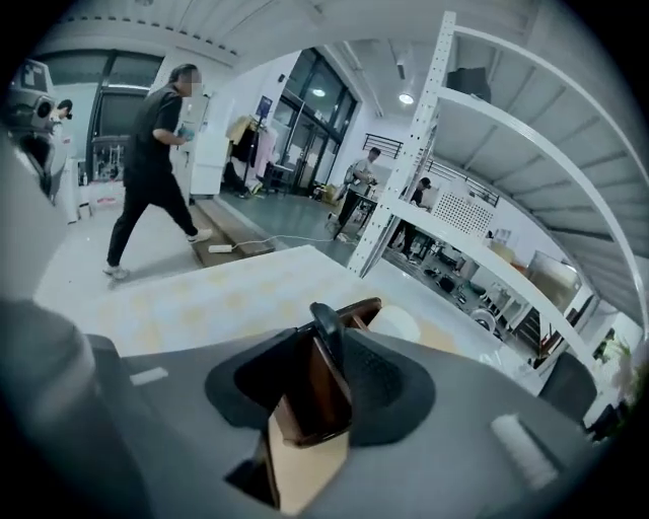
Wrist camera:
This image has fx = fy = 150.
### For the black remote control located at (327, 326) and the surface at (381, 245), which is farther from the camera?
Looks like the surface at (381, 245).

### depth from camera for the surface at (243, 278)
30.8cm from the camera.

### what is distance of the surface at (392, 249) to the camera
Roughly 305.8cm from the viewpoint.

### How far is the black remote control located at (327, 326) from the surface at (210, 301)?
approx 22.4cm

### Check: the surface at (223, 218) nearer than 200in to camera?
Yep

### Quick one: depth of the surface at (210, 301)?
Around 22.6cm.

